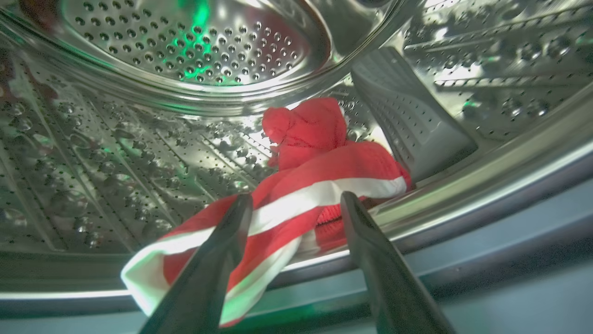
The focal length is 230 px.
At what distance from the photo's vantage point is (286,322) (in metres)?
0.138

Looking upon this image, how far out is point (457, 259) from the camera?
11.3 centimetres

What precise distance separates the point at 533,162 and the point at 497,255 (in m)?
0.046

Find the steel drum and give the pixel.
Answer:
[199, 46]

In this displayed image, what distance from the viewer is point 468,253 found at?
0.362 ft

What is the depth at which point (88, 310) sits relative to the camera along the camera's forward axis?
0.121 meters

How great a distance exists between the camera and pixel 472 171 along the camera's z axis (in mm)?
120

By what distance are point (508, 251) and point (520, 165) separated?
0.132ft

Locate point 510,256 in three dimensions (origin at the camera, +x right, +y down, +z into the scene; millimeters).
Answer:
(99, 43, 99)

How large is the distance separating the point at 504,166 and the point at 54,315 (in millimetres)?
247

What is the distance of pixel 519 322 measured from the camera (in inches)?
3.56

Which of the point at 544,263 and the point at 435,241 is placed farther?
the point at 435,241

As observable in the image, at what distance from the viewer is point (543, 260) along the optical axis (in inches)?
3.55

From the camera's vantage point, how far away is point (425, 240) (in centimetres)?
12.0

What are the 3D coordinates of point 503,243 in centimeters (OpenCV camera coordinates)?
(9.8, 3.8, 10.2)

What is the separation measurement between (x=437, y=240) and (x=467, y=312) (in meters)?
0.035
